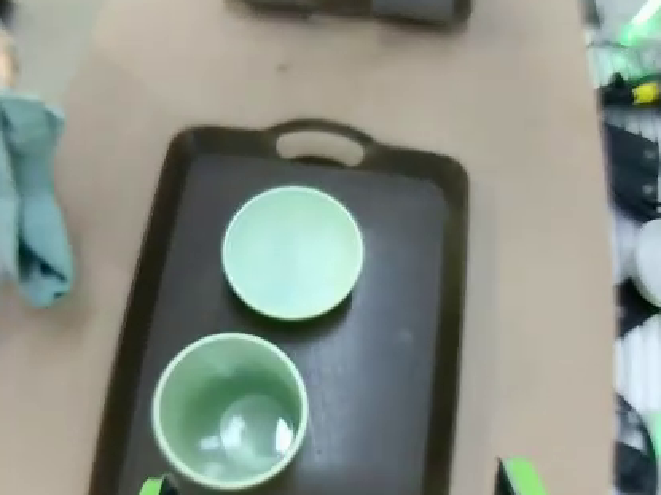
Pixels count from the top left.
the spot at (317, 206)/the spot at (427, 45) closer to camera	spot at (317, 206)
d(the spot at (258, 77), the spot at (317, 206)) (millimeters)	196
the spot at (258, 77) vs the spot at (34, 166) closest	spot at (34, 166)
